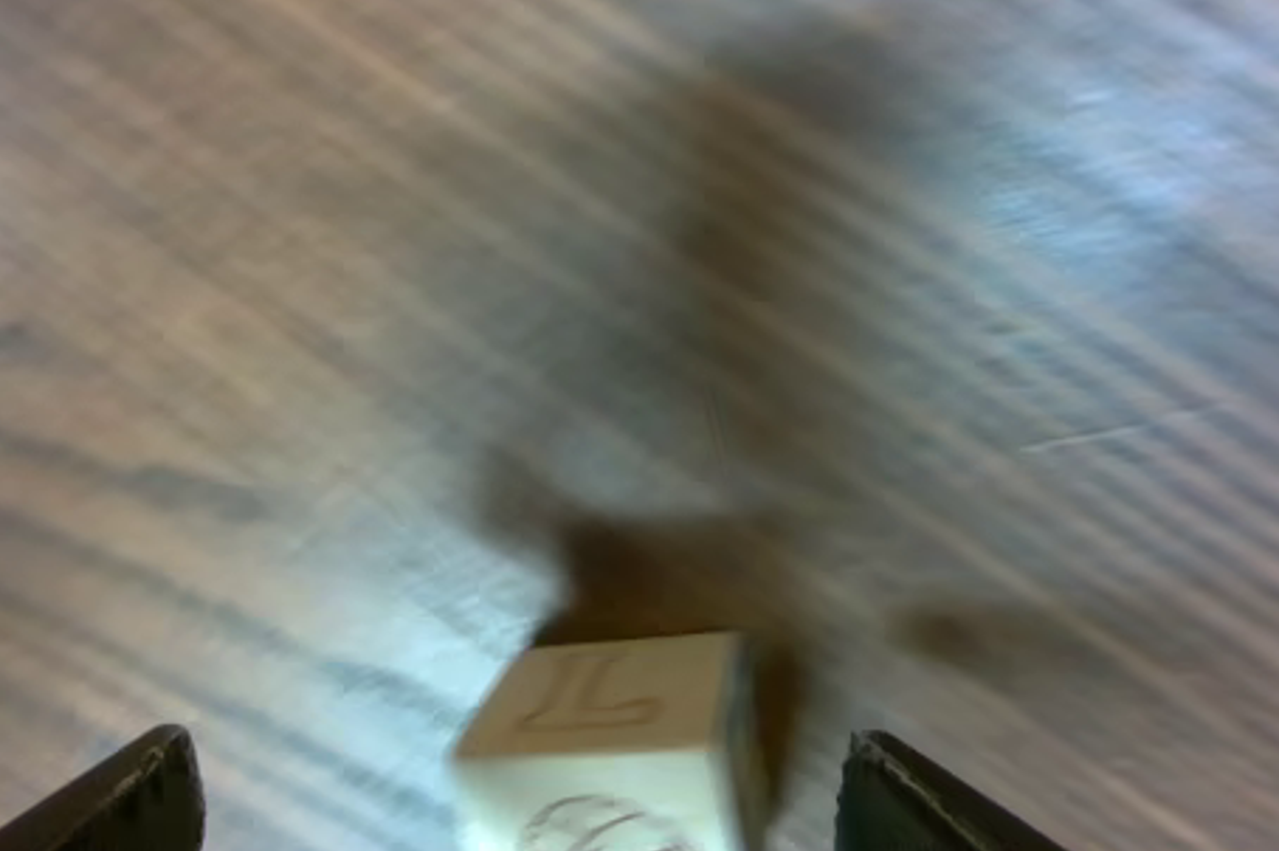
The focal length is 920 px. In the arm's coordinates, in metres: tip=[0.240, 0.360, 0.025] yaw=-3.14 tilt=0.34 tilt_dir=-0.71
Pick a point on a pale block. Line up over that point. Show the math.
Pale block: at (609, 770)
Going straight down, the gripper lands at: (522, 760)
Error right in the picture ≈ 0.010 m
Error up in the picture ≈ 0.001 m
Picture right, in the arm's axes = (cos(yaw), sin(yaw)) = (cos(-3.14), sin(-3.14)) = (-1.000, -0.002)
Picture up, in the arm's axes = (-sin(yaw), cos(yaw)) = (0.002, -1.000)
Move = error right · picture right + error up · picture up = 0.010 · (-1.000, -0.002) + 0.001 · (0.002, -1.000) = (-0.010, -0.001) m
New position = tip + move = (0.240, 0.360) + (-0.010, -0.001) = (0.230, 0.359) m
Length of the move = √((-0.010)² + (-0.001)²) = 0.010 m
Already lined up (within 0.02 m)? 0.010 < 0.02, so yes
